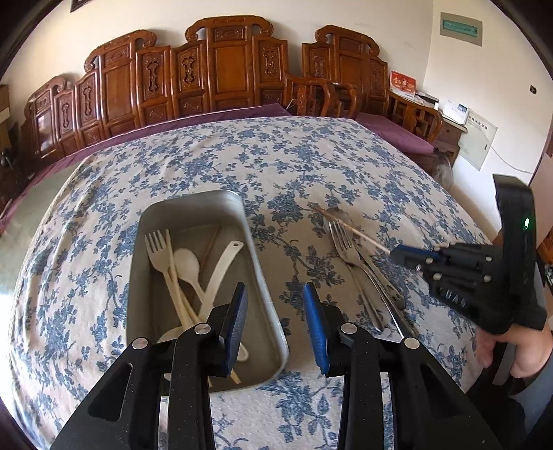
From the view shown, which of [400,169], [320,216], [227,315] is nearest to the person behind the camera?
[227,315]

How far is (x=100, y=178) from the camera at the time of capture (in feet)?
1.189

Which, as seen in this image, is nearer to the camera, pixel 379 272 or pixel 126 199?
pixel 379 272

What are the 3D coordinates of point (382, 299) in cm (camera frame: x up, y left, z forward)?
(-7.2, -11.9, 21.2)

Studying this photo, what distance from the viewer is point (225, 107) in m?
1.056

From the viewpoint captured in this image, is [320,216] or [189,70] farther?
[189,70]

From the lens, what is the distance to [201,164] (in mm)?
388

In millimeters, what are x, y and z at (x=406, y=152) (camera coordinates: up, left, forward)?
(426, -669, 880)

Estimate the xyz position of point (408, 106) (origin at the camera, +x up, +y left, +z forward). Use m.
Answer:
(0.873, -0.891, 1.036)

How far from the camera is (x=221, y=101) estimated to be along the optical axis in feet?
3.373

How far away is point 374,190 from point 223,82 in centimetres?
111.3

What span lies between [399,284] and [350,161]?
0.979 ft

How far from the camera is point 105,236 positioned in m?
0.251

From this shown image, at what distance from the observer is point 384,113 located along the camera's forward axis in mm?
1256

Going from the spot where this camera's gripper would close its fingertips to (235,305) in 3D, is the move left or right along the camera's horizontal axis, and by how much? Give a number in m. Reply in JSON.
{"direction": "left", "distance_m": 0.019}

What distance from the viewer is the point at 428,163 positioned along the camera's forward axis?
0.978 meters

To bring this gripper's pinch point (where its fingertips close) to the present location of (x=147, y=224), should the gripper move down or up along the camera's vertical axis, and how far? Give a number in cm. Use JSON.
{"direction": "up", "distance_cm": 4.7}

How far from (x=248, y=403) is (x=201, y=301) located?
4.12 inches

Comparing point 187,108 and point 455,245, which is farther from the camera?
point 187,108

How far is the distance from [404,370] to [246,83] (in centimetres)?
134.8

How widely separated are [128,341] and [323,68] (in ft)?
5.042

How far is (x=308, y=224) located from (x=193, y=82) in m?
1.182

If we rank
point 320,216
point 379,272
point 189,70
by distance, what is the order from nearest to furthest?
point 379,272
point 320,216
point 189,70

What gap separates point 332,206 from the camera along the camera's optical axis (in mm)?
316

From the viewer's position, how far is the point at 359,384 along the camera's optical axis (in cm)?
4.9

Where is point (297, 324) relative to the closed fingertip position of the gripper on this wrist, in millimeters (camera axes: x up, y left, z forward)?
(-51, -20, 63)

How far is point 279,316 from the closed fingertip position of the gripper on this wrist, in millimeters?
81
